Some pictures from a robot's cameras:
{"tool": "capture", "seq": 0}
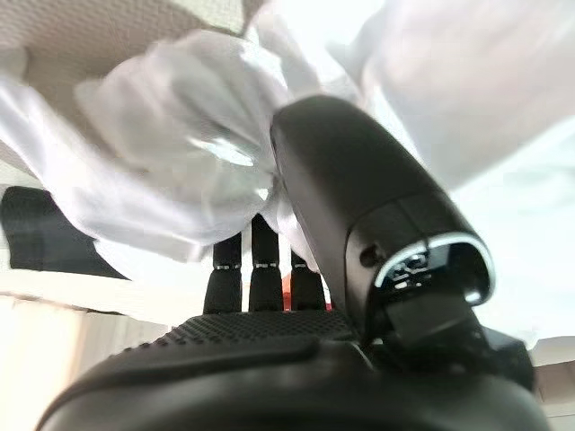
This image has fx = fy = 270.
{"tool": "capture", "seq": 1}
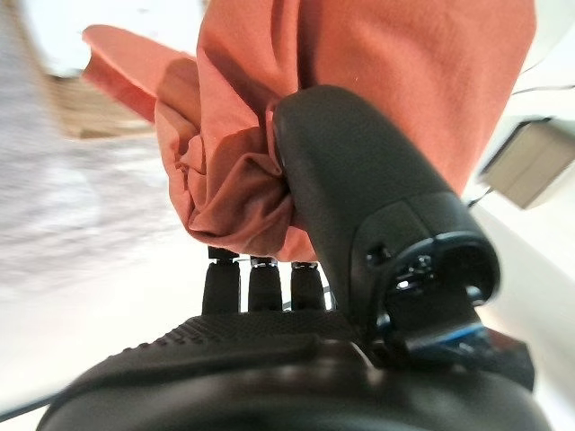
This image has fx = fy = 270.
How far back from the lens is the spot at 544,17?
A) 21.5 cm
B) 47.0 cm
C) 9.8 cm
B
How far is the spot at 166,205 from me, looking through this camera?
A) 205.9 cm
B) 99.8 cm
B
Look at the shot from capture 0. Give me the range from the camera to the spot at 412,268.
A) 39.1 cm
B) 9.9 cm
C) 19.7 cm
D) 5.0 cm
D
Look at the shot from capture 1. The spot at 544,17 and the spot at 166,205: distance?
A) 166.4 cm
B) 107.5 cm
B
